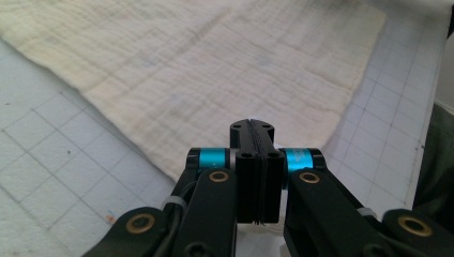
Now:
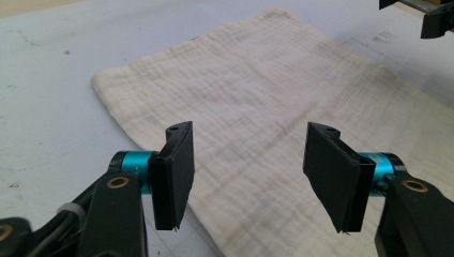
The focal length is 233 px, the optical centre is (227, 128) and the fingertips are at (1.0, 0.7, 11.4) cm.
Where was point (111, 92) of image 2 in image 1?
[1, 18]
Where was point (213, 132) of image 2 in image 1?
[122, 45]
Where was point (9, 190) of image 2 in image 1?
out of view
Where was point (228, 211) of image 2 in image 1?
[135, 106]
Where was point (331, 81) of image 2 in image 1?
out of view
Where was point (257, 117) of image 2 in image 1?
[170, 27]
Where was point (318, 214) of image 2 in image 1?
[228, 101]
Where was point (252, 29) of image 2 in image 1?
out of view
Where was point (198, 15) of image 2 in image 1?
out of view
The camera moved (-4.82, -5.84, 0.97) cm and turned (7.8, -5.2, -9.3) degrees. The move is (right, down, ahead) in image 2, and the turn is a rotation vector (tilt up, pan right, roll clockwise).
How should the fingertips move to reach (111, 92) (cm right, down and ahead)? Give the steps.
Same point in image 1: (1, 18)
Lens distortion: small
Without the rotation = (1, 18) rotated by (-7.8, 5.2, 9.3) degrees = (65, 32)
Shift in y = 32 - 92 = -60 px
Pixels from centre = 32 - 128 = -96 px
Depth = (focal length * move down - pixels from centre * move ahead) / shift = (233 * (-5.84) - (-96) * 0.97) / (-60) = (-1360.72 - (-93.12)) / (-60) = -1267.6 / (-60) = 21.1 cm
Right of the camera = (x - centre x) * depth / focal length = (111 - 227) * 21.1 / 233 = -10.5 cm
Down from the camera = (y - centre y) * depth / focal length = (92 - 128) * 21.1 / 233 = -3.3 cm
Offset = (right, down, depth) - fingertips = (-10.5, -3.3, 21.1) - (1.0, 0.7, 11.4) = (-11.5, -4.0, 9.7) cm
Between the fingers? no
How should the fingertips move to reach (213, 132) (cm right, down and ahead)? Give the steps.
Same point in image 1: (122, 45)
Lens distortion: small
Without the rotation = (122, 45) rotated by (-7.8, 5.2, 9.3) degrees = (161, 68)
Shift in y = 68 - 132 = -64 px
Pixels from centre = 68 - 128 = -60 px
Depth = (focal length * move down - pixels from centre * move ahead) / shift = (233 * (-5.84) - (-60) * 0.97) / (-64) = (-1360.72 - (-58.2)) / (-64) = -1302.52 / (-64) = 20.4 cm
Right of the camera = (x - centre x) * depth / focal length = (213 - 227) * 20.4 / 233 = -1.2 cm
Down from the camera = (y - centre y) * depth / focal length = (132 - 128) * 20.4 / 233 = 0.4 cm
Offset = (right, down, depth) - fingertips = (-1.2, 0.4, 20.4) - (1.0, 0.7, 11.4) = (-2.2, -0.3, 9.0) cm
Between the fingers? no
